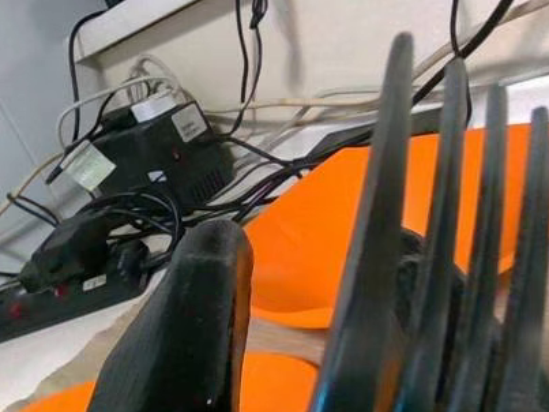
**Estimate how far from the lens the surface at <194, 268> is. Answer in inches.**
3.0 in.

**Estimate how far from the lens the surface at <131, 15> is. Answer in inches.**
25.6 in.

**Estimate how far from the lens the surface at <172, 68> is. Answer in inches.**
26.7 in.

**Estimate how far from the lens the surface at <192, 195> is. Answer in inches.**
23.8 in.

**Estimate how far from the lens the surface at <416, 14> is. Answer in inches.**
17.6 in.

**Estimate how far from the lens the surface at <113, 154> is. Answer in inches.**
24.1 in.

